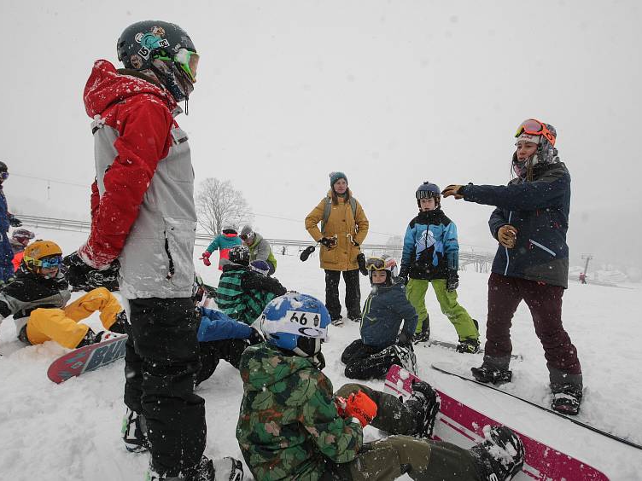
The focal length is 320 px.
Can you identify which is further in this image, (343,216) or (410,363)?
(343,216)

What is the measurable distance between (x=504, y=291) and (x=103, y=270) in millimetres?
3111

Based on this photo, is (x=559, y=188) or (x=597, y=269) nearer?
(x=559, y=188)

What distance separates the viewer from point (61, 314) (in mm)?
3533

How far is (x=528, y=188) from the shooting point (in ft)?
8.56

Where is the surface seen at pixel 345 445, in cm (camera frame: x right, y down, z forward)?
(12, 102, 160)

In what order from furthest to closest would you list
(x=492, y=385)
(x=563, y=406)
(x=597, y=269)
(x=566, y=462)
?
(x=597, y=269) → (x=492, y=385) → (x=563, y=406) → (x=566, y=462)

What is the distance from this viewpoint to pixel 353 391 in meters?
2.32

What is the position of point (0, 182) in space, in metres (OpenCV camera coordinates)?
(-5.96, -1.07, 5.91)

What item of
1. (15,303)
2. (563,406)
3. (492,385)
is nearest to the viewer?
(563,406)

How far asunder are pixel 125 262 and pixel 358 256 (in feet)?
13.3

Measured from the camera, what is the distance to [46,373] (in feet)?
9.92

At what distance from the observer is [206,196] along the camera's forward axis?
131 ft

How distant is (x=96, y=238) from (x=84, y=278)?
0.32 m

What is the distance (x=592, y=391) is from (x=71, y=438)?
168 inches

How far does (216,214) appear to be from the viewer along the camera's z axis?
3974 centimetres

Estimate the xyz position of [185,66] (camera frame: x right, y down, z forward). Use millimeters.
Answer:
(-794, -1023, 1878)

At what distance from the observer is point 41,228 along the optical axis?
18047mm

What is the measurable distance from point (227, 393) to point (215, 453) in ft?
2.57

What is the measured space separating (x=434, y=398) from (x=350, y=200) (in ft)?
12.1

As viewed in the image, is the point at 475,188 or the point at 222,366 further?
the point at 222,366

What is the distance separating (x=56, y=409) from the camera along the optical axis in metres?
2.51

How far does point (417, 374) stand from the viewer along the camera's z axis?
10.3ft
